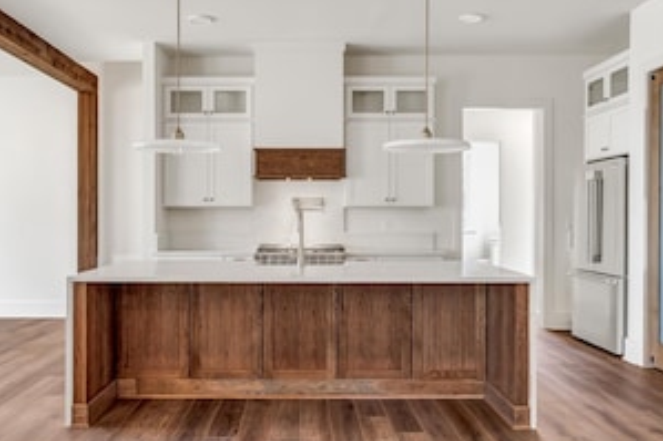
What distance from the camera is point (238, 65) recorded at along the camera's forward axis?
6494mm

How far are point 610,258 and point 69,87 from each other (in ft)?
18.4

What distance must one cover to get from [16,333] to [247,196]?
2667 millimetres

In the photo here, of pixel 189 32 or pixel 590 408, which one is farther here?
pixel 189 32

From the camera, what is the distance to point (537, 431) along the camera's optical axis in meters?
3.49

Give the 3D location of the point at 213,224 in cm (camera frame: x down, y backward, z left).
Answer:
(5, -644, 119)

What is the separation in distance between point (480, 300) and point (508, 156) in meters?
4.82

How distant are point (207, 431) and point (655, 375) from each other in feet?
10.6

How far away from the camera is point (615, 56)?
5.85 m

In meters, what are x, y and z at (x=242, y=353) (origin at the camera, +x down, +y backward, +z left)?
(0.83, -3.99, 0.56)

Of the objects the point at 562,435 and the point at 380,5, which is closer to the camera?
the point at 562,435

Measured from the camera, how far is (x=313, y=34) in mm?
5797

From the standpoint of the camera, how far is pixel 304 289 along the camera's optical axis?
4.02 metres

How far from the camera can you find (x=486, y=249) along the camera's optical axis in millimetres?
8823

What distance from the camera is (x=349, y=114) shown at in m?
6.19

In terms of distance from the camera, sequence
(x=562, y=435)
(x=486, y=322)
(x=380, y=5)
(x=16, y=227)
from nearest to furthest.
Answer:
(x=562, y=435)
(x=486, y=322)
(x=380, y=5)
(x=16, y=227)

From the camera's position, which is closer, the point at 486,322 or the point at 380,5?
the point at 486,322

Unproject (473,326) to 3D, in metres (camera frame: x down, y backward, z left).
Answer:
(0.67, -4.08, -0.87)

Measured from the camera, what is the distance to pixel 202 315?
13.1ft

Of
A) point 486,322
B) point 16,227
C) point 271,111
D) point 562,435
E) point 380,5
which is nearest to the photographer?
point 562,435

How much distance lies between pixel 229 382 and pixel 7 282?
4422mm

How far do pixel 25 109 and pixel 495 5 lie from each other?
5.16 meters

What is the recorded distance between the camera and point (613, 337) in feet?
17.6
